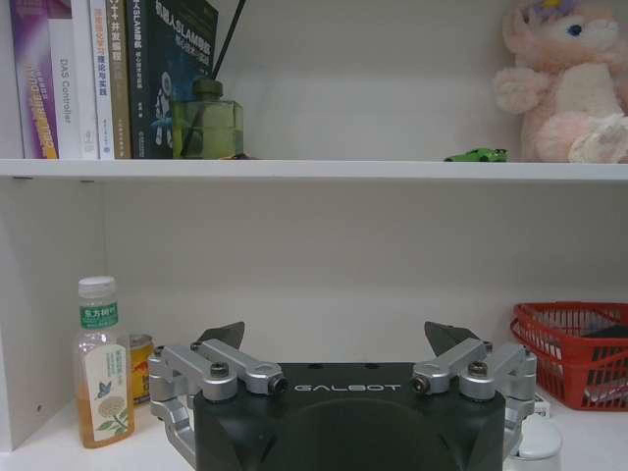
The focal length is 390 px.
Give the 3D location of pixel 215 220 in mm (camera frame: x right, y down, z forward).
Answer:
(-172, -35, 668)

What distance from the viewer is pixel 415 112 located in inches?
25.69

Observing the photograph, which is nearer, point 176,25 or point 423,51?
point 176,25

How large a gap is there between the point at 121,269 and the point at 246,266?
0.723 feet

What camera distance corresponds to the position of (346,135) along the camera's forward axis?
0.66 m

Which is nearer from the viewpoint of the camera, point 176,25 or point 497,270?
point 176,25

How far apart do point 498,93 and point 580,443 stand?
483 millimetres

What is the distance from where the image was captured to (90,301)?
17.96 inches

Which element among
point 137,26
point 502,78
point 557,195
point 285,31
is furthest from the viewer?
point 557,195

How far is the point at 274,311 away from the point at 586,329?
1.836 ft

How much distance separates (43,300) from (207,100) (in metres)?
0.35

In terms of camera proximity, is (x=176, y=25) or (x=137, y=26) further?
(x=176, y=25)

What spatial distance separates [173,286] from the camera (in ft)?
2.23

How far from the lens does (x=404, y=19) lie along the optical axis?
2.076 ft

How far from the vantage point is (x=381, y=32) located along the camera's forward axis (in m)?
0.64

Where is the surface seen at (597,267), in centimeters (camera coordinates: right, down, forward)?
(51.1, 4.8, 69.3)

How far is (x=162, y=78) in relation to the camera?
1.622 ft

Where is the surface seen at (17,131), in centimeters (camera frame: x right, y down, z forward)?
(-36.1, -13.2, 46.6)

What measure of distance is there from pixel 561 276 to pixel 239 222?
0.58 meters

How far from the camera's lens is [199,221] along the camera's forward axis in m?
0.67

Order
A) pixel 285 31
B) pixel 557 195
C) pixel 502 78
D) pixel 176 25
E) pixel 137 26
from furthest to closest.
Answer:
pixel 557 195, pixel 285 31, pixel 502 78, pixel 176 25, pixel 137 26

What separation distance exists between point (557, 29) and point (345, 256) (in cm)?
46.6

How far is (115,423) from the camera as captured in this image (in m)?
0.48
